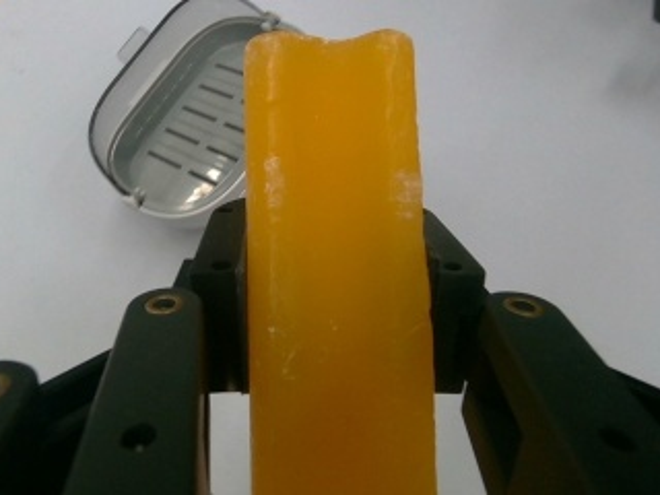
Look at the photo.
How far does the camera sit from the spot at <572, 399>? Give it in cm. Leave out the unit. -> 5.8
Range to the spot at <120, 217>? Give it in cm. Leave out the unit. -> 25.7
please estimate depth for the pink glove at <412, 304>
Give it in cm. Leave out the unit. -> No pink glove in view.
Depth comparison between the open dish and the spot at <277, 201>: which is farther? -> open dish
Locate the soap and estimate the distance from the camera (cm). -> <337, 256>, 8.1 cm
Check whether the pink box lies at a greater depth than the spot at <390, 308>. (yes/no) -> Not in frame.
